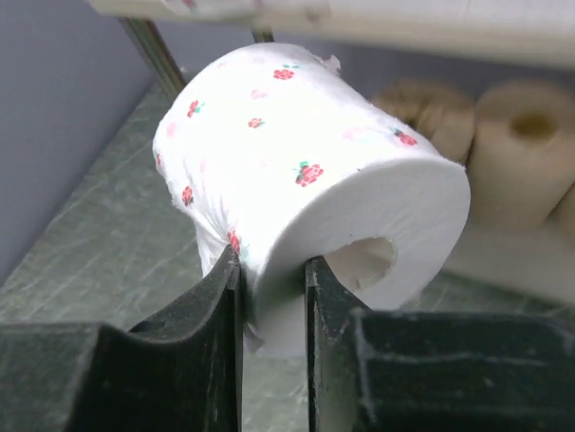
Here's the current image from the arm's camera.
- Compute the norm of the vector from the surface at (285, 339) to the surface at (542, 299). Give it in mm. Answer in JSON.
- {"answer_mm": 398}
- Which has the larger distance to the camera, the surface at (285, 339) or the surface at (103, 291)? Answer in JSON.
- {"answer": "surface at (103, 291)"}
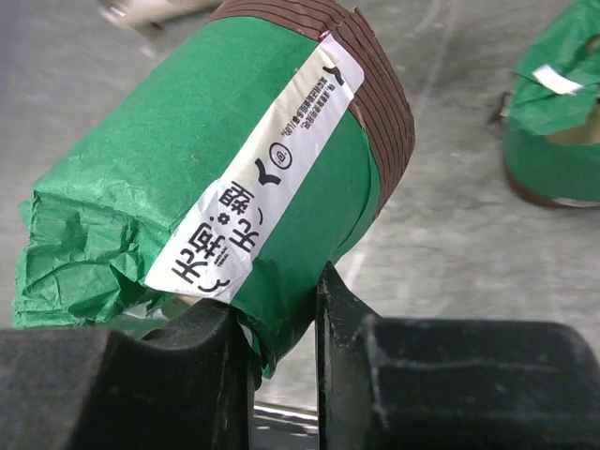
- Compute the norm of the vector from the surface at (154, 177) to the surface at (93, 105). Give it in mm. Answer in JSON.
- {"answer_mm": 547}
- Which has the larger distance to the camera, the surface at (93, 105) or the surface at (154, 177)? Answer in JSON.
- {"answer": "surface at (93, 105)"}
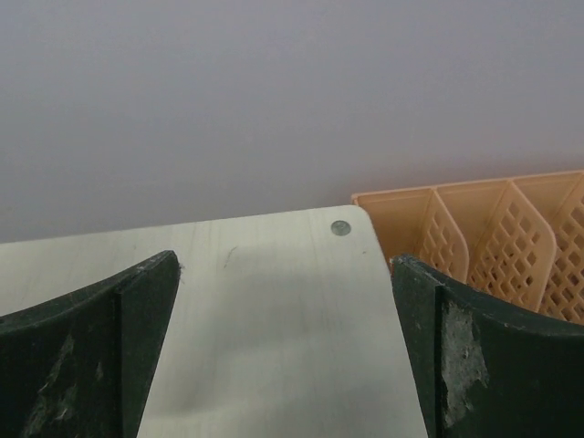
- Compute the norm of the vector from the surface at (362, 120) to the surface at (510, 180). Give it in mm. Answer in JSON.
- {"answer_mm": 171}
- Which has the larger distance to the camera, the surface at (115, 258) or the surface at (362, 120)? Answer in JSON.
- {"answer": "surface at (362, 120)"}
